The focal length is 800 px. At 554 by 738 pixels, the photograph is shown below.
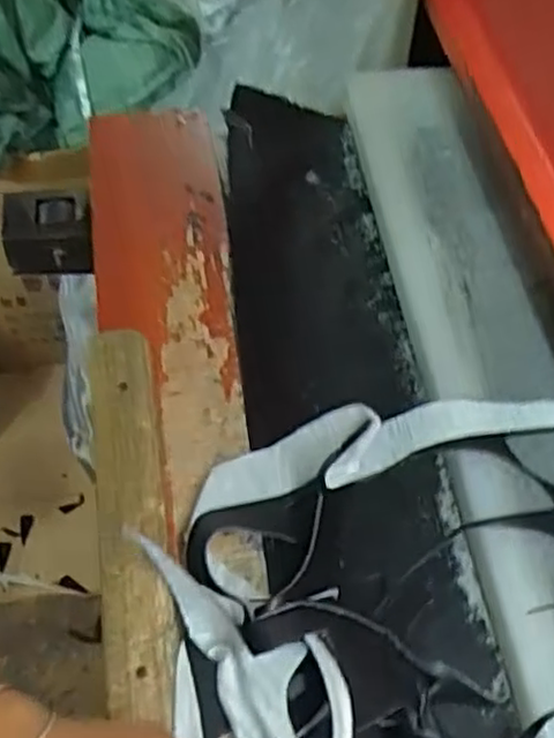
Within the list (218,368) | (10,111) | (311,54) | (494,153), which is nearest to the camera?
(218,368)

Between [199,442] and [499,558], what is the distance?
215mm

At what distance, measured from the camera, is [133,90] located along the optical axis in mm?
1352

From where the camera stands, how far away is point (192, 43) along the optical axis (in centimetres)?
132.4

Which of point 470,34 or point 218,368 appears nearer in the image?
point 218,368

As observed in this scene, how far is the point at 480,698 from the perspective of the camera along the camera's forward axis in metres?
0.453

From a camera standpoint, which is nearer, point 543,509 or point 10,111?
point 543,509

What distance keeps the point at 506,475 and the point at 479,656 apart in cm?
11.9

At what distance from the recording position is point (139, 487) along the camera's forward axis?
0.480 m

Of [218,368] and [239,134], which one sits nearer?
[218,368]

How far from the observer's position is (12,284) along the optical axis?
1.525 metres

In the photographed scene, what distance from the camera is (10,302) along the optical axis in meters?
1.563

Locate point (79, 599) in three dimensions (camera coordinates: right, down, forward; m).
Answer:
(-0.377, 0.440, 1.485)

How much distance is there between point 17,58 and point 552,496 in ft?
3.519

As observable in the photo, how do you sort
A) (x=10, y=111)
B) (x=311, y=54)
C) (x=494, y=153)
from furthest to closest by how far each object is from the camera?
(x=10, y=111) > (x=311, y=54) > (x=494, y=153)

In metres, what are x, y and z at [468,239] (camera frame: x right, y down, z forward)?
(0.158, -0.104, 0.675)

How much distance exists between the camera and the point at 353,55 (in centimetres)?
74.8

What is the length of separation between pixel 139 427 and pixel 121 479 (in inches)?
1.54

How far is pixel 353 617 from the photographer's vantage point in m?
0.455

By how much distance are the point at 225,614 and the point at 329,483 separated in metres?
0.099

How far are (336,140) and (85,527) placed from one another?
1059 millimetres

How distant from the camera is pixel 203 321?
62.3 cm

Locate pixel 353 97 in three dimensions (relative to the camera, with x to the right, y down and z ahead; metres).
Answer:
(0.071, -0.245, 0.770)
